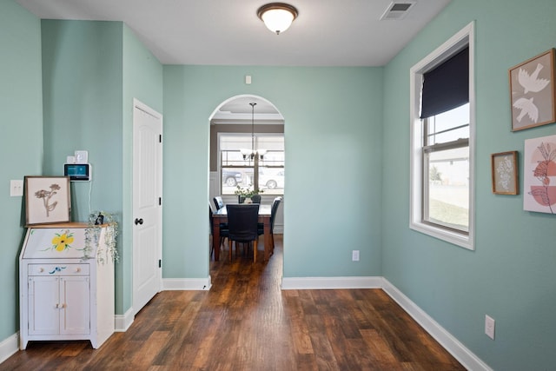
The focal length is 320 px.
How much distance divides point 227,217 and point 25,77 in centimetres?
305

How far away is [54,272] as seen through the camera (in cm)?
239

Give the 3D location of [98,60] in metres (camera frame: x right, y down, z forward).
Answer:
(-1.55, -1.08, 2.72)

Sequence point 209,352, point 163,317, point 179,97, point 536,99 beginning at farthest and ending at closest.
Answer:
1. point 179,97
2. point 163,317
3. point 209,352
4. point 536,99

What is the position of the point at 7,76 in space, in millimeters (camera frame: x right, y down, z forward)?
(-1977, -794, 2307)

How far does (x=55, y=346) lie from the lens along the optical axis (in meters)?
2.45

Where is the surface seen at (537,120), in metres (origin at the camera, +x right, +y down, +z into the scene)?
(1.32, -0.33, 1.60)

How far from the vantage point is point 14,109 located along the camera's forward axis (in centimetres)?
238

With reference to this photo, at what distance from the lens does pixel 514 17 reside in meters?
1.77

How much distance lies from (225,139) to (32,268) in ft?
18.4

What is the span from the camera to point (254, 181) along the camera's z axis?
7.67 meters

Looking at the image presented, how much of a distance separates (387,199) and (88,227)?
3013mm

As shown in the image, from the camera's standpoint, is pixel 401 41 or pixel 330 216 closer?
pixel 401 41

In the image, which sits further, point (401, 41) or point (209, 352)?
point (401, 41)

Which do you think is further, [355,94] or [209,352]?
[355,94]

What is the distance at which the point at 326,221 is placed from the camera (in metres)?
3.82

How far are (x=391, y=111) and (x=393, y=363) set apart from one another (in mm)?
2525

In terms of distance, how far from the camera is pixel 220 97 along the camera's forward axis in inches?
148

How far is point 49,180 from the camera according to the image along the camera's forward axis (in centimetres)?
254

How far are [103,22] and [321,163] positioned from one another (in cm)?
257

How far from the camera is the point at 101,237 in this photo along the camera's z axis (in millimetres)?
2496

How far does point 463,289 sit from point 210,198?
5.91 m

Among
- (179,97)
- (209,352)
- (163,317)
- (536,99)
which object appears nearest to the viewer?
(536,99)
